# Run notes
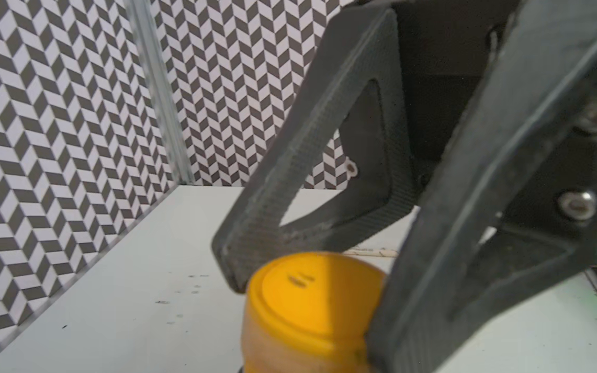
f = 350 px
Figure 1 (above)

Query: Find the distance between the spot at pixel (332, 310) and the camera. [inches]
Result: 2.7
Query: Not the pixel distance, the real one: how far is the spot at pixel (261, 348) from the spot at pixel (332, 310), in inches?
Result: 0.6
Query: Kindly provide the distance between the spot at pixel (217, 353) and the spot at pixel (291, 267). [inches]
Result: 14.4
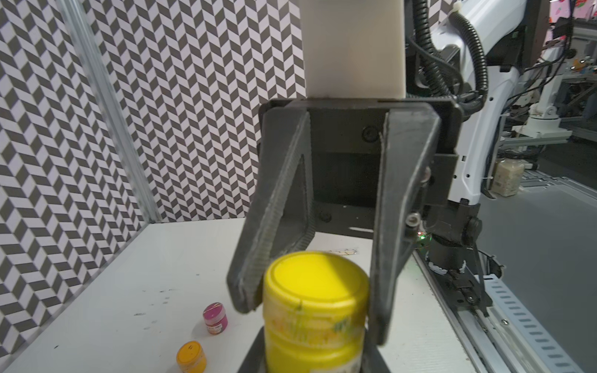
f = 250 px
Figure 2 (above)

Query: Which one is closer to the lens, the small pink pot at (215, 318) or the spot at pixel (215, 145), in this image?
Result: small pink pot at (215, 318)
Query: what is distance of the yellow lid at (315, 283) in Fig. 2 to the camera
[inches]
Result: 3.1
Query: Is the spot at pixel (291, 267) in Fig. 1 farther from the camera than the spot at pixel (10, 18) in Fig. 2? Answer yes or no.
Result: No
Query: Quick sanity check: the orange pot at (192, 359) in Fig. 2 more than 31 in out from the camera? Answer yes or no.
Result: No
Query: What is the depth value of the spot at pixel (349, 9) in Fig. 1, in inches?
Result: 4.1
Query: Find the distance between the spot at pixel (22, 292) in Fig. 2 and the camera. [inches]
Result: 17.2
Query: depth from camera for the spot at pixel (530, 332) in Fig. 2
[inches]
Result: 14.2
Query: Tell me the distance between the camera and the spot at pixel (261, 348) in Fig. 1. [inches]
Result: 2.6
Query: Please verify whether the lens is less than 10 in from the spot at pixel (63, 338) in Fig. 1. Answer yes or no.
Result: No
